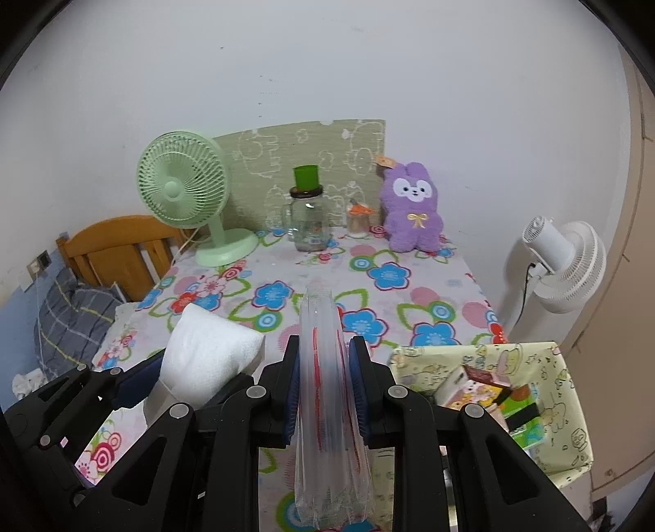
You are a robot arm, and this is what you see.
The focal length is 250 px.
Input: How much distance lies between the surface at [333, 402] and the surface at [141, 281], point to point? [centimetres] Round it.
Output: Best guess: 104 centimetres.
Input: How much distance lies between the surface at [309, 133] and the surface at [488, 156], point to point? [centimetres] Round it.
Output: Best guess: 48 centimetres.
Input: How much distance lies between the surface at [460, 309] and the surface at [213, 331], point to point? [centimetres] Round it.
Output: Best guess: 39 centimetres.
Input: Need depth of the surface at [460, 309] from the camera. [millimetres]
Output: Estimated at 381 millimetres.
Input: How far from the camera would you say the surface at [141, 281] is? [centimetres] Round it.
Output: 82 centimetres from the camera.
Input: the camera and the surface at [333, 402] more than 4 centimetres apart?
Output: Yes.
